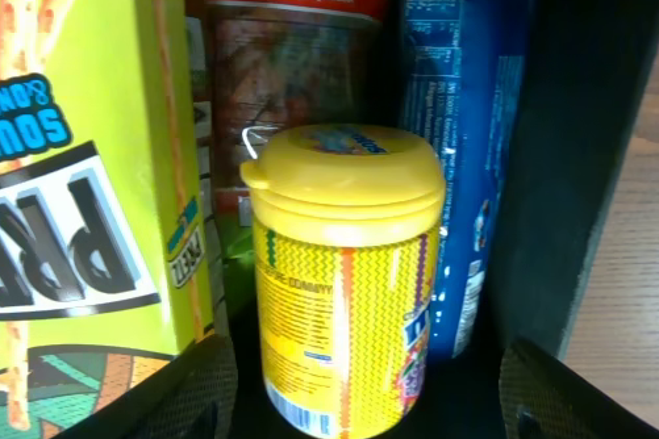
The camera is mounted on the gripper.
Prompt: With the picture turned half a revolution, where would the gripper lie relative to the yellow-green Pretz packet @ x=76, y=291, left or right? Format: JSON
Response: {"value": "left"}

Prompt: A scanner reads this picture one horizontal line at a time, beginning with the bottom line. Which of the yellow-green Pretz packet @ x=76, y=291 or the blue packet @ x=468, y=4 does it reach first? Format: JSON
Response: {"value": "the yellow-green Pretz packet"}

Prompt: If the blue packet @ x=468, y=4 should be pushed away from the yellow-green Pretz packet @ x=76, y=291, do the fingers go on its right or left side in the camera image? Format: JSON
Response: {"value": "left"}

